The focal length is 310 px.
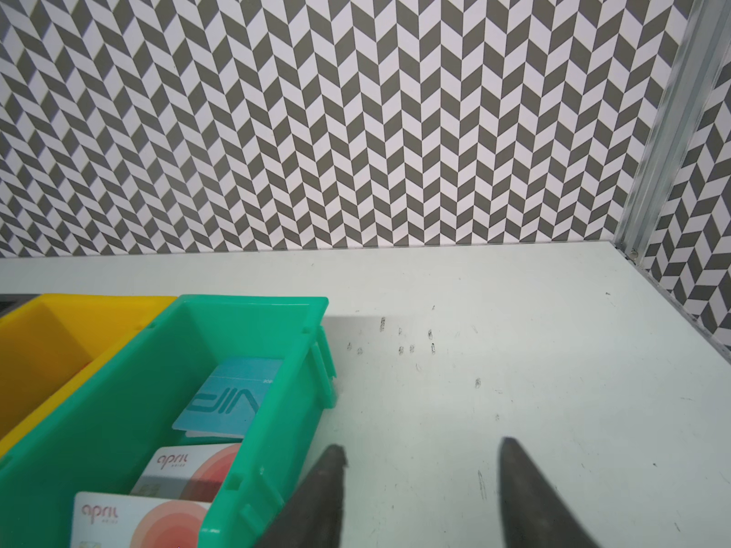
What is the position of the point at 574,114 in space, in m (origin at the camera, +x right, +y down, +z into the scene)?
(0.279, -0.198, 0.389)

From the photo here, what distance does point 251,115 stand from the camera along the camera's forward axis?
1.460 feet

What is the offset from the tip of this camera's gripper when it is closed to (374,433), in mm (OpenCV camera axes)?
(-6, 65, 149)

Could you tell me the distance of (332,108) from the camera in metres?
0.427

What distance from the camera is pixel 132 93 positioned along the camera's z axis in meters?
0.453

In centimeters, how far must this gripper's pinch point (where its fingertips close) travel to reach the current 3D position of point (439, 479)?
14.7

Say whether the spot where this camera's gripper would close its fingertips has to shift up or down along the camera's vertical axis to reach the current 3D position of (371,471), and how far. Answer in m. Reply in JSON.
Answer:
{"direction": "down", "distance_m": 0.079}

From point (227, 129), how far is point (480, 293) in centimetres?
40.7

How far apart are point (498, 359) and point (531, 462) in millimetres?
237

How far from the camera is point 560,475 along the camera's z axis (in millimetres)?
199

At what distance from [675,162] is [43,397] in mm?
728

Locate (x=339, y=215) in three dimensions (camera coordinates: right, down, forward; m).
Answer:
(-0.037, -0.086, 0.495)

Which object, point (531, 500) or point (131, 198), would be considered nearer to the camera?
point (531, 500)

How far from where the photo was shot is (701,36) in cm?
32.4

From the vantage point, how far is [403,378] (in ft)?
0.926

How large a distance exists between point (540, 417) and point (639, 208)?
383 millimetres

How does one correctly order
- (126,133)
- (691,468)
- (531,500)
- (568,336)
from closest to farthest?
(531,500), (691,468), (568,336), (126,133)

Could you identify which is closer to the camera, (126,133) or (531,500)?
(531,500)

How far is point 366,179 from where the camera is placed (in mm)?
464

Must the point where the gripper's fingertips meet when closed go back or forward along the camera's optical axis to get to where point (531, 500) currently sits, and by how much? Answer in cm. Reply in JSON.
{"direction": "back", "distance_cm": 2.9}

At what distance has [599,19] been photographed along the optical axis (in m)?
0.340

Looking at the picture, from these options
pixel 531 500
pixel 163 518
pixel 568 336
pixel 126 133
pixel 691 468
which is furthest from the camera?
pixel 126 133

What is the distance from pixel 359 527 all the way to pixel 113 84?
567 millimetres

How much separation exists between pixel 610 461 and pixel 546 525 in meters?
0.220

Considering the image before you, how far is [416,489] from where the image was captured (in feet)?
0.672

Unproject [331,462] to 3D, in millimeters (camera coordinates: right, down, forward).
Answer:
(-9, 50, 86)
